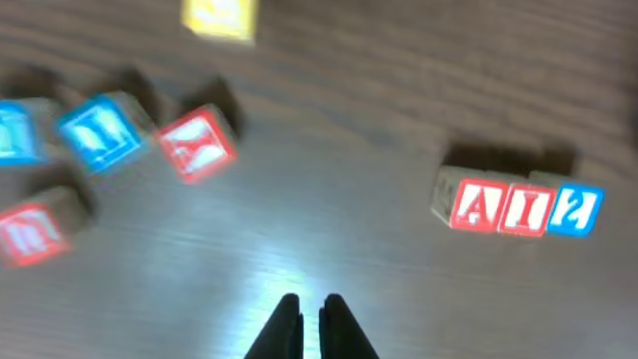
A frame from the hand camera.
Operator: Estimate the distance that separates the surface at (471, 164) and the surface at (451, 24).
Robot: 86 millimeters.
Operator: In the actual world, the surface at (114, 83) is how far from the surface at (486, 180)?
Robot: 216 millimeters.
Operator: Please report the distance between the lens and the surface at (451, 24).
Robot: 223 millimeters.
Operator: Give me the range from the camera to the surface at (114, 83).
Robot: 211 millimeters.
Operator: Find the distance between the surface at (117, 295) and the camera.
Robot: 245 millimeters.
